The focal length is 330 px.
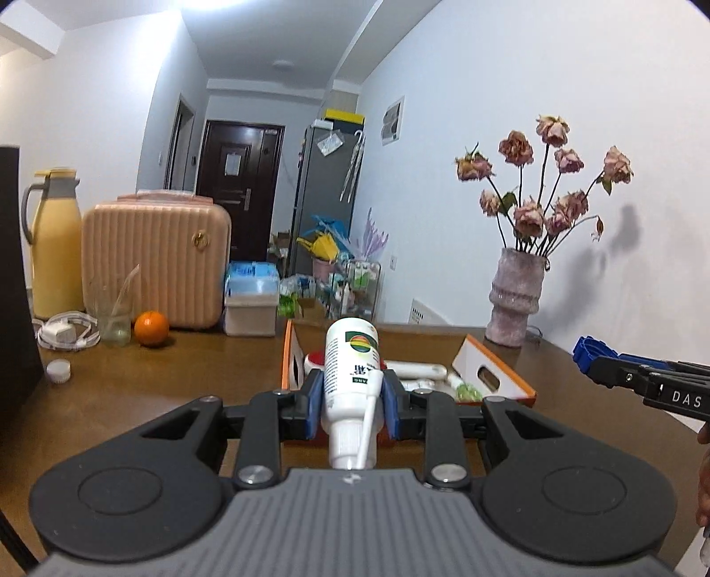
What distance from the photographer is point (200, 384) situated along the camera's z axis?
0.424 m

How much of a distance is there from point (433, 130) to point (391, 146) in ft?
2.149

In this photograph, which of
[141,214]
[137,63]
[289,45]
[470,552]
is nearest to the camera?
[470,552]

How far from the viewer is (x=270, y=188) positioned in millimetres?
4541

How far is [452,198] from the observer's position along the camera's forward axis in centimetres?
147.4

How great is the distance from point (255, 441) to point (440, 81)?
6.634 feet

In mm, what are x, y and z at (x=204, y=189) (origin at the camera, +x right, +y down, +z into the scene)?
(-2147, -1530, 4284)

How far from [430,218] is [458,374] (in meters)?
1.256

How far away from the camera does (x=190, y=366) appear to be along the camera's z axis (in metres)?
0.463

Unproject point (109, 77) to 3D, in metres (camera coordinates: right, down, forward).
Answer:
(-2.085, -1.868, 1.774)

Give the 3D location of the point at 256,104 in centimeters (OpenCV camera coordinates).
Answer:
(-139.6, -275.9, 407.5)

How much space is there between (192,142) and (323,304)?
9.980 ft

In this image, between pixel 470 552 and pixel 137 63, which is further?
pixel 137 63

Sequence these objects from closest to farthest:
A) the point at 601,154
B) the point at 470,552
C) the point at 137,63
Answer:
1. the point at 470,552
2. the point at 601,154
3. the point at 137,63

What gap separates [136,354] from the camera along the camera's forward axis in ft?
1.480

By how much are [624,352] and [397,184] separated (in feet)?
5.976

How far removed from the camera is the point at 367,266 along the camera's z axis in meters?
2.275

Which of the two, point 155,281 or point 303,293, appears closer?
point 155,281

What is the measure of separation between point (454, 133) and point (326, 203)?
71.34 inches

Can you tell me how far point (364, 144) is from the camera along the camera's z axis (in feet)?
9.658

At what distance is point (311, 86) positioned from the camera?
3.889 m

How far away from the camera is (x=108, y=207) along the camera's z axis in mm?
462

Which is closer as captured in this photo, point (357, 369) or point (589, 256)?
point (357, 369)
